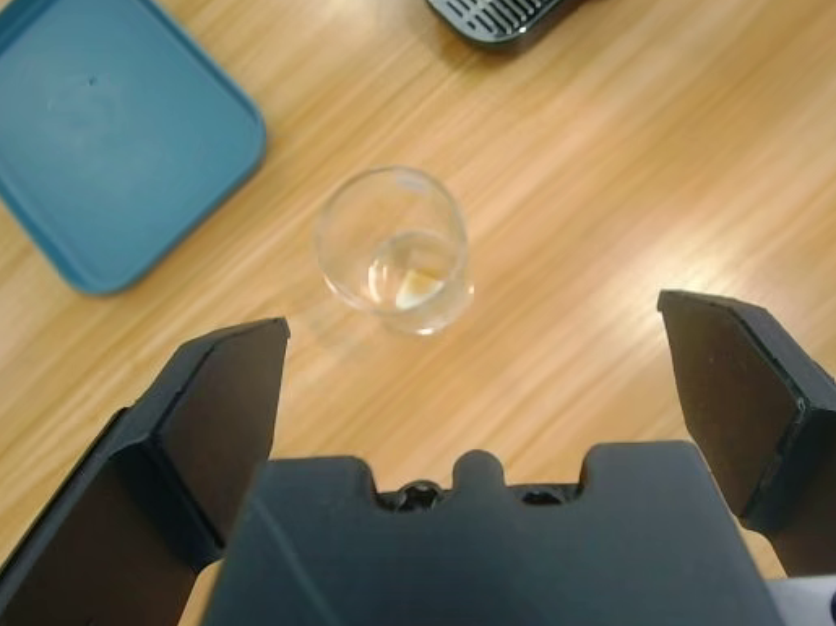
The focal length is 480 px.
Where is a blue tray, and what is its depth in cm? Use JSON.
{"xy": [93, 115], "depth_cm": 32.7}
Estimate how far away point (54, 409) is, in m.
0.311
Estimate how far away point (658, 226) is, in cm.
29.8
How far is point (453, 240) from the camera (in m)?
0.304
